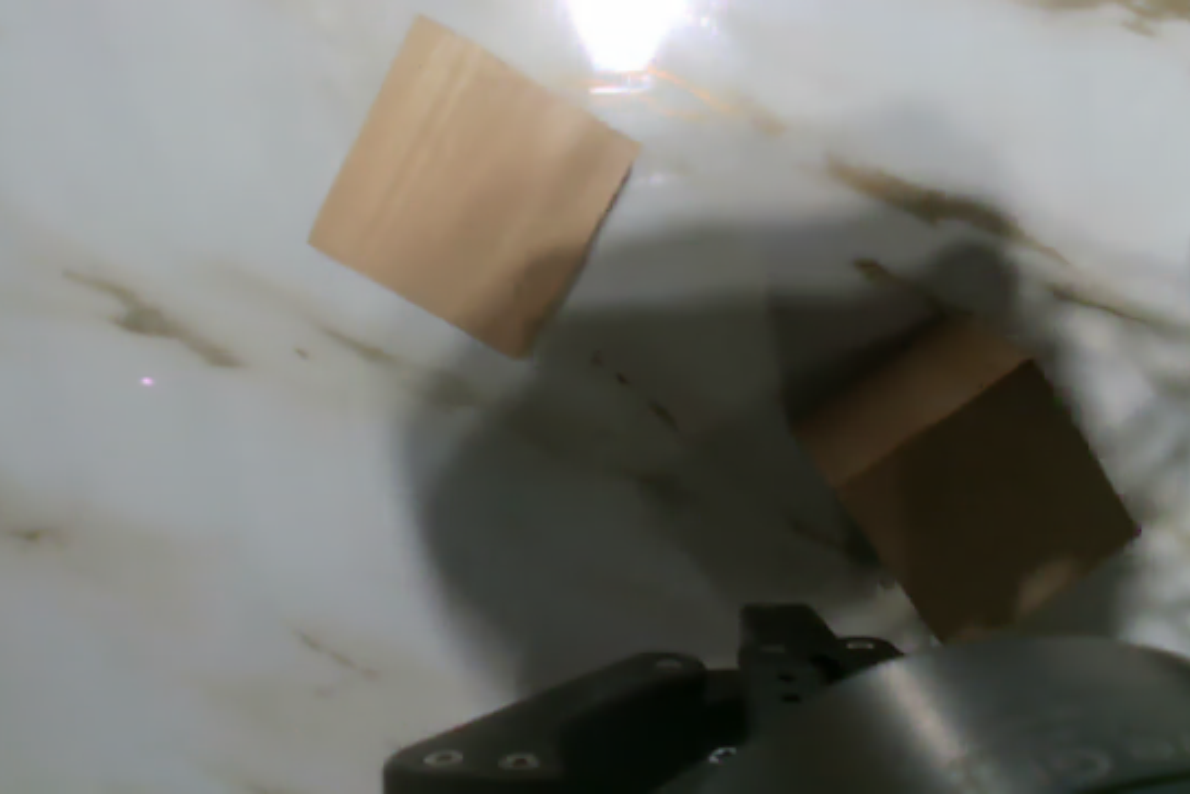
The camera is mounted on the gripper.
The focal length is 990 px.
Compared to 10 cm, is the block near [485, 168] wider?
A. Yes B. No

B. No

Tell me how far into the scene the block near [485, 168] sits, measured from the camera.
A. 23.4 cm B. 108.5 cm C. 233.9 cm D. 50.4 cm

A. 23.4 cm

